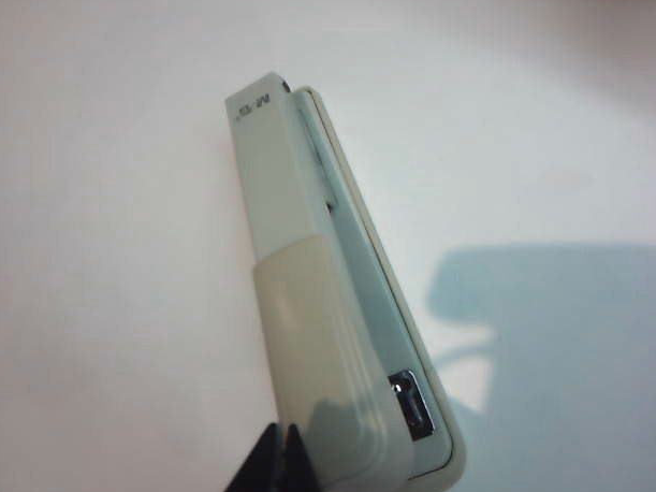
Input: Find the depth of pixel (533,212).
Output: 0.170 m
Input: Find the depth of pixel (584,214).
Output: 0.164 m
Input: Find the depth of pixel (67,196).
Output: 0.258 m
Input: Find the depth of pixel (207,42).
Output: 0.247 m
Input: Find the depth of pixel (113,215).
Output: 0.243 m
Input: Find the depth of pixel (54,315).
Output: 0.242 m
